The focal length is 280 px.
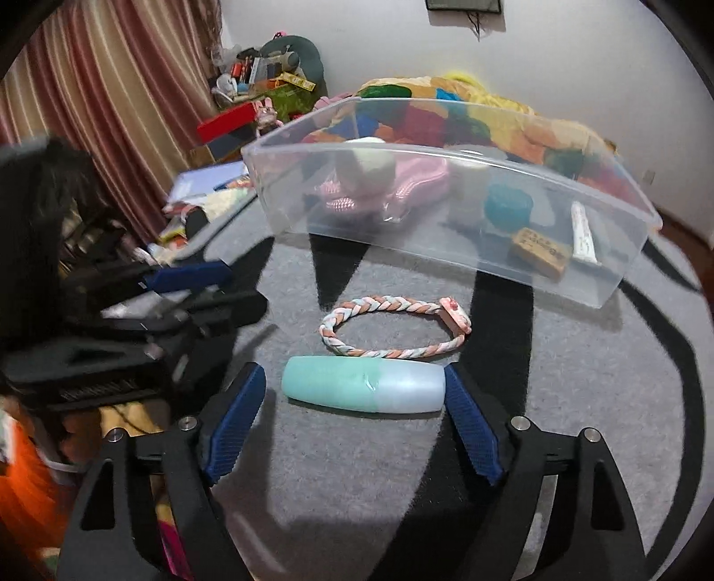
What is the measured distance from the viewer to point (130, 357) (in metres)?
0.071

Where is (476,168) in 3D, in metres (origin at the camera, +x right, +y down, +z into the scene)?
(0.057, -0.058, 0.107)

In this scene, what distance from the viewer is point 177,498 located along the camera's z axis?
42 millimetres

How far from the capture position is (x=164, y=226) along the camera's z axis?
56.65 inches

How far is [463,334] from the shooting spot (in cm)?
12.3

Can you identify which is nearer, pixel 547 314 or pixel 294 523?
pixel 294 523

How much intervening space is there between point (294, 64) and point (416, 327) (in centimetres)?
189.5

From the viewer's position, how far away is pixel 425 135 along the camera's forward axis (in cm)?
23.7

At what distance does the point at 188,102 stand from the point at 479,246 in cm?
195.5

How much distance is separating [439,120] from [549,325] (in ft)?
0.692

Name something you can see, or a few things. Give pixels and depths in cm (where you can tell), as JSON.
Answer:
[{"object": "clear plastic bin", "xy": [428, 250]}, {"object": "braided pink-and-white band", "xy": [393, 328]}, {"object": "mint-green bottle", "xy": [363, 390], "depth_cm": 10.6}]

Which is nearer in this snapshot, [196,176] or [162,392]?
[162,392]

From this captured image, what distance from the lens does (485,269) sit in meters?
0.150

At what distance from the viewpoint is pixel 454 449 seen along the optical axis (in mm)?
94

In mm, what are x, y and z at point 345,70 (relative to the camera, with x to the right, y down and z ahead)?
(-36, -1444, 1328)

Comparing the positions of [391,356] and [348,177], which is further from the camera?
[348,177]

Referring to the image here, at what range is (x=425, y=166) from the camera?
119mm

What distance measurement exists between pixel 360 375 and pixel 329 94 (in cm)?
199.1
